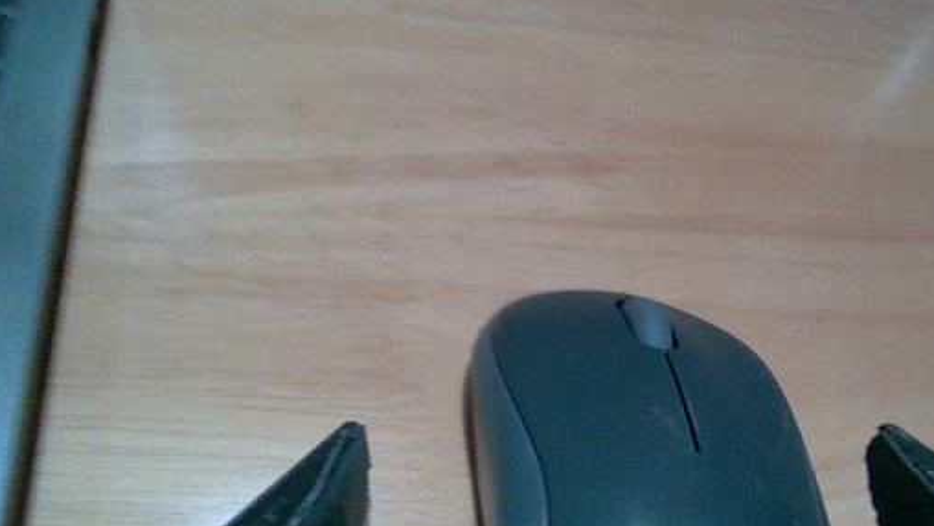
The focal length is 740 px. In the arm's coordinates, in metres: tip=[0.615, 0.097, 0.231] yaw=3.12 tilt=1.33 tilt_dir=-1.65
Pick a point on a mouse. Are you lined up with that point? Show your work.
Mouse: at (653, 521)
Going straight down, the gripper lands at: (584, 499)
Gap right in the image ≈ 0.010 m
Gap up in the image ≈ -0.004 m
Image right, in the arm's axes = (cos(yaw), sin(yaw)) = (cos(3.12), sin(3.12)) = (-1.000, 0.022)
Image up, in the arm's axes = (-sin(yaw), cos(yaw)) = (-0.022, -1.000)
Move = gap right · image right + gap up · image up = 0.010 · (-1.000, 0.022) + (-0.004) · (-0.022, -1.000) = (-0.010, 0.004) m
New position = tip + move = (0.615, 0.097) + (-0.010, 0.004) = (0.605, 0.101) m
Distance to move = √((-0.010)² + 0.004²) = 0.011 m
Lined up (within 0.02 m)? 0.011 < 0.02, so yes
